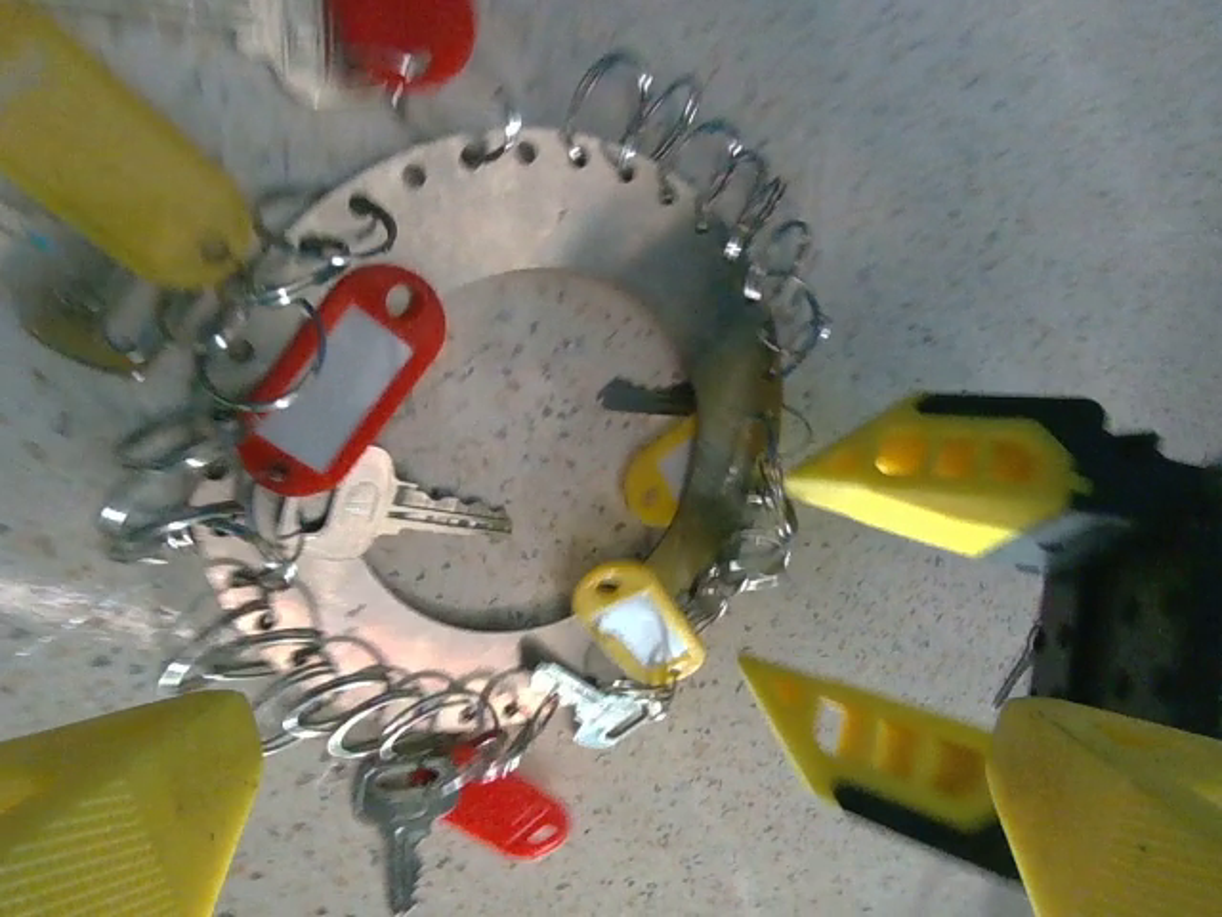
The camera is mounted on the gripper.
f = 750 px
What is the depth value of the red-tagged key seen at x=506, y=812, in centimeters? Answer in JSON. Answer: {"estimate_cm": 19.8}
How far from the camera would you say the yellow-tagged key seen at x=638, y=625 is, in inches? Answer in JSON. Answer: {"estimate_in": 7.6}
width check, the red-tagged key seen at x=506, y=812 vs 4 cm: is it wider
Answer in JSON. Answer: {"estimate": false}
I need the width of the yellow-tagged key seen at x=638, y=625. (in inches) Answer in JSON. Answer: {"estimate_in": 0.9}
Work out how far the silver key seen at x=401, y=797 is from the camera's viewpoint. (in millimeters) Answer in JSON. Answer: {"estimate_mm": 184}
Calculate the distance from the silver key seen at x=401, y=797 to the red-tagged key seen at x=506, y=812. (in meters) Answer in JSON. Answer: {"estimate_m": 0.030}
